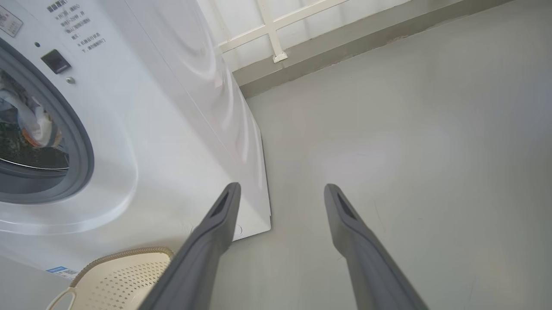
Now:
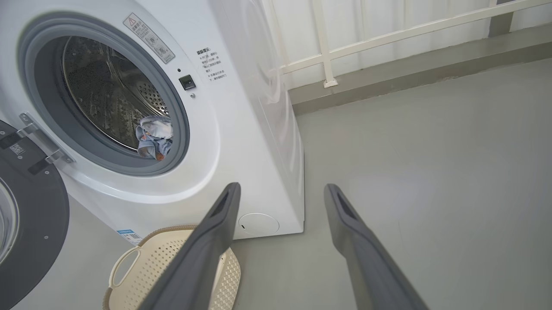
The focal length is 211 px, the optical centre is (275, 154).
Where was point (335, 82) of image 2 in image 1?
[285, 54]
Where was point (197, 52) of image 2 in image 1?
[49, 9]
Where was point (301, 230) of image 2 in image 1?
[267, 227]
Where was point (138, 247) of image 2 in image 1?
[70, 288]
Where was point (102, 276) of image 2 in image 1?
out of view
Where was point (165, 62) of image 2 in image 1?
[12, 34]
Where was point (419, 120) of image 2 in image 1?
[375, 84]
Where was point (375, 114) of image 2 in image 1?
[331, 84]
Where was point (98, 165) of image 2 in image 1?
out of view
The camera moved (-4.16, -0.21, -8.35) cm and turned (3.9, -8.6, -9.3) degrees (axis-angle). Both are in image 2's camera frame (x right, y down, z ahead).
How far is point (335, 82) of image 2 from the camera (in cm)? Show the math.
In image 1: (285, 54)
Lens distortion: small
Corrected for the turn = (285, 54) rotated by (-3.9, 8.6, 9.3) degrees = (331, 74)
Shift in y = 74 - 82 = -8 px, too small to triangulate
Depth ≈ 103.8 cm
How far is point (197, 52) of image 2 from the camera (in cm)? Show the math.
In image 1: (49, 9)
Lens distortion: too large to triangulate
Depth ≈ 29.2 cm
